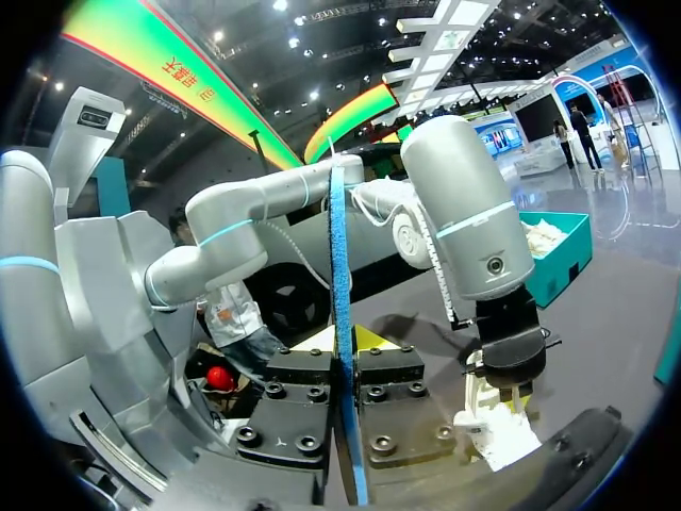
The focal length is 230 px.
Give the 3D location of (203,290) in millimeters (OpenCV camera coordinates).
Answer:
(-275, 87, 379)

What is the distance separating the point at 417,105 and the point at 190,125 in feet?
21.394

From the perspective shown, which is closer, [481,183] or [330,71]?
[481,183]

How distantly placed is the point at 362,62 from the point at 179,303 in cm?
647.0

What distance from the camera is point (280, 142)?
18.288 ft

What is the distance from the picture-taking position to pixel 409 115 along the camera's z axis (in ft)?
19.540

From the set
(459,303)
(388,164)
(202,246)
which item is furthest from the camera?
(388,164)

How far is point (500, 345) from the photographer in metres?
0.170

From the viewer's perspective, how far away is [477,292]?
0.179 metres

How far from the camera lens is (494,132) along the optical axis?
5.373 m

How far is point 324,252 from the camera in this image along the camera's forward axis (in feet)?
8.858

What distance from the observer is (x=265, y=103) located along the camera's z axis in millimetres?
4780

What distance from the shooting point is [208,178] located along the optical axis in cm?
517.1

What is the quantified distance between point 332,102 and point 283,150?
2034 mm

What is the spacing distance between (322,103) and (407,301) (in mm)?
6371

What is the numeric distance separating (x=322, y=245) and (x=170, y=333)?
232.6cm

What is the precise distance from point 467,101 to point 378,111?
3651 mm

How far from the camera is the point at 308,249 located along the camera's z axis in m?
2.683

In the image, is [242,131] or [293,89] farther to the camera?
[242,131]

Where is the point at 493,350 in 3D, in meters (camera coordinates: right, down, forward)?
(0.150, 0.105, 0.171)

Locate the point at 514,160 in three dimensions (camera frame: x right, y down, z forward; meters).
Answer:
(4.985, -2.488, 4.804)

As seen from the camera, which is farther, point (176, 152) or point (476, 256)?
point (176, 152)

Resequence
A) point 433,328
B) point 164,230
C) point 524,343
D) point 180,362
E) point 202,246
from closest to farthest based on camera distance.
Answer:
1. point 524,343
2. point 202,246
3. point 180,362
4. point 164,230
5. point 433,328
